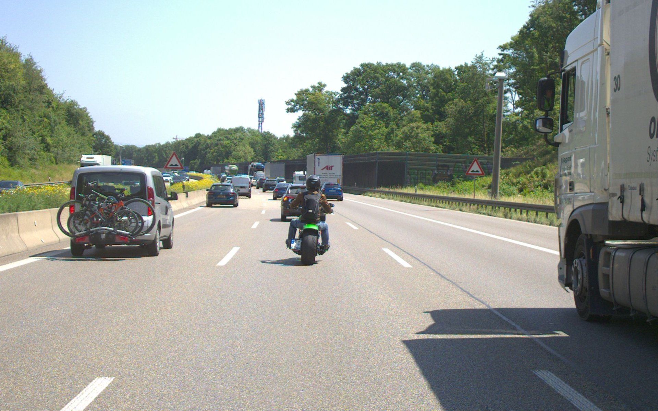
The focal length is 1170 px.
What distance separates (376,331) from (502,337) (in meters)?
1.28

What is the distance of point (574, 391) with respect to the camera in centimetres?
872

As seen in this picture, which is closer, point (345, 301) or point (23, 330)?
point (23, 330)

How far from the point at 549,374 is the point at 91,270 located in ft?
38.8

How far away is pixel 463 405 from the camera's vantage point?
26.5 feet

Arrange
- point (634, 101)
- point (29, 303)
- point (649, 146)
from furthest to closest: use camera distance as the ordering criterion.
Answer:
1. point (29, 303)
2. point (634, 101)
3. point (649, 146)

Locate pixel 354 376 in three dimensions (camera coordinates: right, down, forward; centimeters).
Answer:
(22, 138, 928)

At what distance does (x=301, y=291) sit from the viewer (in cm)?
1636

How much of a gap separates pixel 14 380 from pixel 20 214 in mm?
16196

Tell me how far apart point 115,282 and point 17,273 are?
235cm

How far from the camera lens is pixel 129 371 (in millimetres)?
9372

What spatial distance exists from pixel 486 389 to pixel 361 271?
1126 centimetres

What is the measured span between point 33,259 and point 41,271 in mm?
2700

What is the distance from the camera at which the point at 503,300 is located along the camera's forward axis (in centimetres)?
1554

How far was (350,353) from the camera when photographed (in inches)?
417

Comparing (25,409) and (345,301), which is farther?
(345,301)

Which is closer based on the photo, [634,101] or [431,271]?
[634,101]

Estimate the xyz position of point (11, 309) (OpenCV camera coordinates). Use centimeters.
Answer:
(-375, 128, 1396)

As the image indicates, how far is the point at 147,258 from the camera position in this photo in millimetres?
23026

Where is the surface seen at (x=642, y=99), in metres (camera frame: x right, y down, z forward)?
(2.88, -0.92, 10.74)

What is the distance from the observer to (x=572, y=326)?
42.0ft

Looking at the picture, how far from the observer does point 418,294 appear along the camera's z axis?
16.2 metres

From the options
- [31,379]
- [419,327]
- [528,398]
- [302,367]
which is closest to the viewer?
[528,398]
